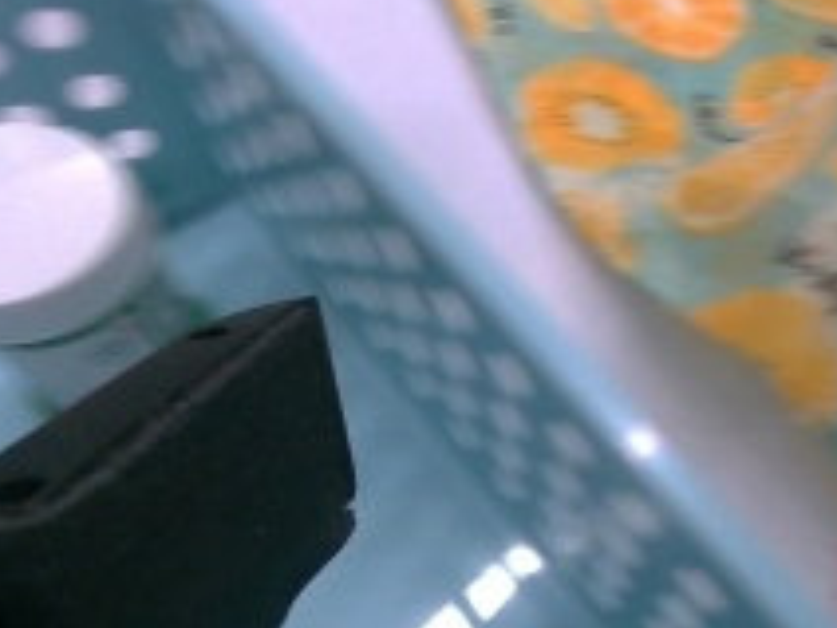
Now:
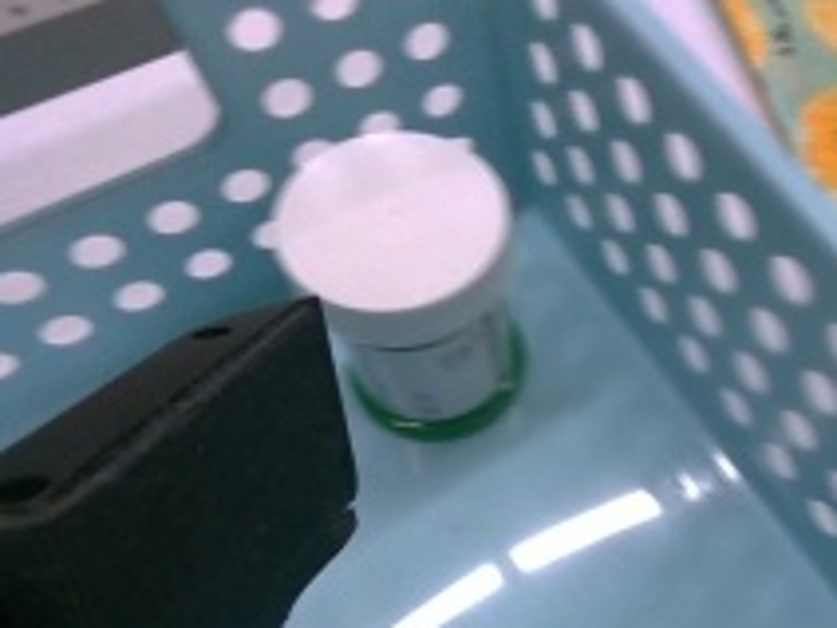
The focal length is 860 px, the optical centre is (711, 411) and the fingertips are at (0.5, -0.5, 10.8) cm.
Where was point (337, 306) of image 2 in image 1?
out of view
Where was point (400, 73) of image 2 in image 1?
[25, 62]
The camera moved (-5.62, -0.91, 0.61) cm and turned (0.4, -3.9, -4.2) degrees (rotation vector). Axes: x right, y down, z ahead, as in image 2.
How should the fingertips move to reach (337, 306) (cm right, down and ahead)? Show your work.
In image 1: out of view, so can't triangulate
Depth by eye ≈ 14.4 cm
Right of the camera = (x - centre x) × depth / focal length = (337 - 711) × 14.4 / 860 = -6.3 cm
Down from the camera = (y - centre y) × depth / focal length = (306 - 411) × 14.4 / 860 = -1.8 cm
Offset = (right, down, depth) - fingertips = (-6.3, -1.8, 14.4) - (0.5, -0.5, 10.8) = (-6.8, -1.3, 3.6) cm
Would closing now pinch that exact spot? no
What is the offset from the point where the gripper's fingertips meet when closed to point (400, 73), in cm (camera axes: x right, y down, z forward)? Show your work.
In image 1: (25, 62)
Lens distortion: small
Without the rotation = (25, 62) rotated by (-0.4, 3.9, 4.2) degrees = (143, 41)
Shift in x = 143 - 400 = -257 px
Pixels from centre = 143 - 711 = -568 px
Depth = (focal length × move right - pixels from centre × move ahead) / shift = (860 × (-5.62) - (-568) × 0.61) / (-257) = (-4833.2 - (-346.48)) / (-257) = -4486.72 / (-257) = 17.5 cm
Right of the camera = (x - centre x) × depth / focal length = (400 - 711) × 17.5 / 860 = -6.3 cm
Down from the camera = (y - centre y) × depth / focal length = (73 - 411) × 17.5 / 860 = -6.9 cm
Offset = (right, down, depth) - fingertips = (-6.3, -6.9, 17.5) - (0.5, -0.5, 10.8) = (-6.8, -6.4, 6.7) cm
Would closing now pinch that exact spot? no
